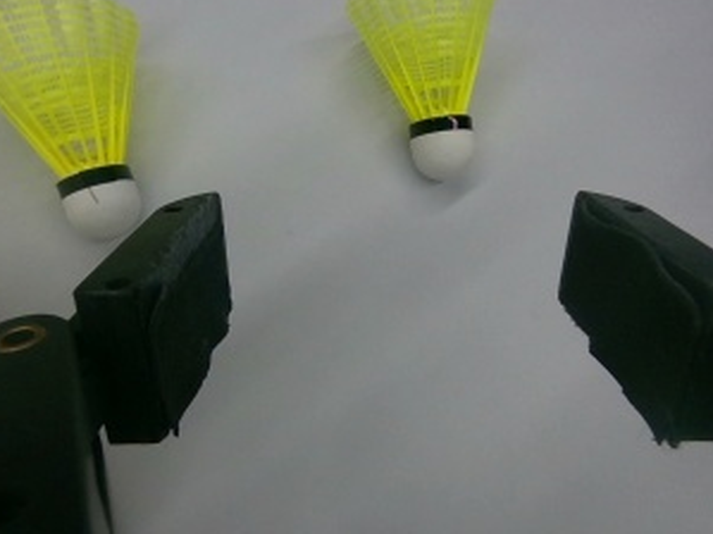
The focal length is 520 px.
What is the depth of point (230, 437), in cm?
18.6
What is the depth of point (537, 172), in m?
0.232
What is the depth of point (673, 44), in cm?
26.4
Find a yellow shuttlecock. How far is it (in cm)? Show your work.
Position in the image: (41, 44)
Edge pixels: (23, 135), (134, 57)
Size in pixels = sqrt((134 - 23)**2 + (135 - 57)**2) = 136 px
Real size ~ 4.8 cm
Distance = focal length * real size / size in pixels = 520 * 4.8 / 136 = 18.4 cm
